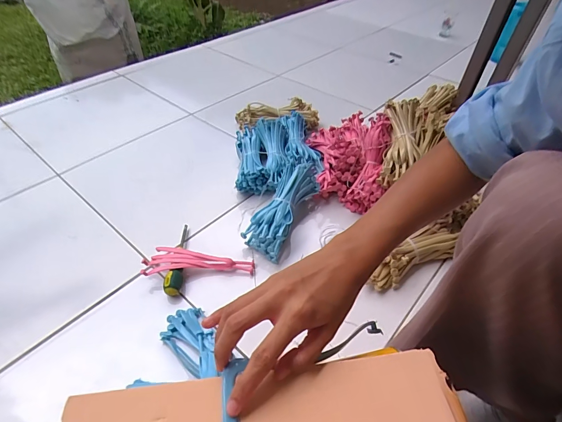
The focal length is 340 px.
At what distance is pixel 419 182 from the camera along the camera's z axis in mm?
338

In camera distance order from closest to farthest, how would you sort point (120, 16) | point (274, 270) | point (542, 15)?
point (274, 270)
point (542, 15)
point (120, 16)

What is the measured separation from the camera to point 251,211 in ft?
2.356

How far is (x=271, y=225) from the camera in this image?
2.063 ft

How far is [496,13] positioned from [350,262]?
0.752 meters

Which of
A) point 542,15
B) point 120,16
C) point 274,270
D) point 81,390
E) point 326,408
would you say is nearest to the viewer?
point 326,408

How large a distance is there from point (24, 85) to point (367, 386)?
1.981 m

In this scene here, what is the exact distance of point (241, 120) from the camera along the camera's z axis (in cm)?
92.2

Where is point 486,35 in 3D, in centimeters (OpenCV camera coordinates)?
(45.7, -38.9, 75.5)

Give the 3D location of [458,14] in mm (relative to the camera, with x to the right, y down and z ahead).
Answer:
(724, -801, 1384)

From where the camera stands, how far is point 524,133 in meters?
0.271

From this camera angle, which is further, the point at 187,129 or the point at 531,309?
the point at 187,129

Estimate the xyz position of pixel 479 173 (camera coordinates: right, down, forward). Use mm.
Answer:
(198, -38, 337)

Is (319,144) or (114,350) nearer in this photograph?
(114,350)

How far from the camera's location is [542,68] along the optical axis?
22.2 cm

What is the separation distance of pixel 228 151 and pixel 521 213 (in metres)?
0.842

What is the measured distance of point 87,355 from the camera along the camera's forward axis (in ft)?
1.597

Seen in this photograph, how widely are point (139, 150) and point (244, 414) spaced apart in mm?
840

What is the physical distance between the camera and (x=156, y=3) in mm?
2200

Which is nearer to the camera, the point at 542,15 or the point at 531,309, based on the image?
the point at 531,309

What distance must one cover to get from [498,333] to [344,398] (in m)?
0.128

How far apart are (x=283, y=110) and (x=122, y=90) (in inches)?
21.07

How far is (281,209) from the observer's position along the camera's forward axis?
643 mm
